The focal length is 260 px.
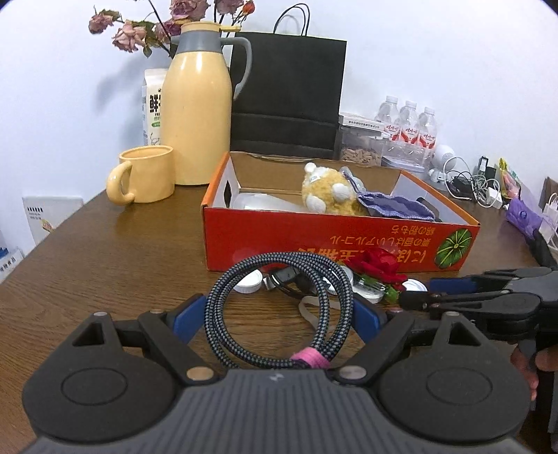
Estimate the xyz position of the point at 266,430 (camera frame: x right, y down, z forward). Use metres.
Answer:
(-0.002, 0.039, 0.041)

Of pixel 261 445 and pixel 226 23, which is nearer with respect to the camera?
pixel 261 445

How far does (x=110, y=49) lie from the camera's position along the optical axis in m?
0.509

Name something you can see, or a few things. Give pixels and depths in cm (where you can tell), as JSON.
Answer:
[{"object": "desk", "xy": [115, 265], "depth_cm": 24.3}, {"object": "red box", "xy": [334, 241], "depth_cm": 24.4}, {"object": "coiled braided cable", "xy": [279, 307]}]

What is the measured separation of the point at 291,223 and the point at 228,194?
0.431ft

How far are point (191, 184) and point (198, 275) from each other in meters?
0.254

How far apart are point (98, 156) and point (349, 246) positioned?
2.693 feet

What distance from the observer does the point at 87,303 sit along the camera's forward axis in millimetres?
190

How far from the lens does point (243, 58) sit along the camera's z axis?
0.483m

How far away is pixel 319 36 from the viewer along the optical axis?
529mm

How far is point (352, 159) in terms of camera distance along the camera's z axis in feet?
1.865

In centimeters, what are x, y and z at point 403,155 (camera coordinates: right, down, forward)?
(34.6, -21.3, 63.5)

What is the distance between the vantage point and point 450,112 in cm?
60.6

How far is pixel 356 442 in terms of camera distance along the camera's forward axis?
36mm

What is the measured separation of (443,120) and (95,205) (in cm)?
90.6

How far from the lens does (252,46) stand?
47.1 centimetres

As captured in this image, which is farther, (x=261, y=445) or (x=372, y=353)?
(x=372, y=353)

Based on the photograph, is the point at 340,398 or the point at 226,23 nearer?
the point at 340,398
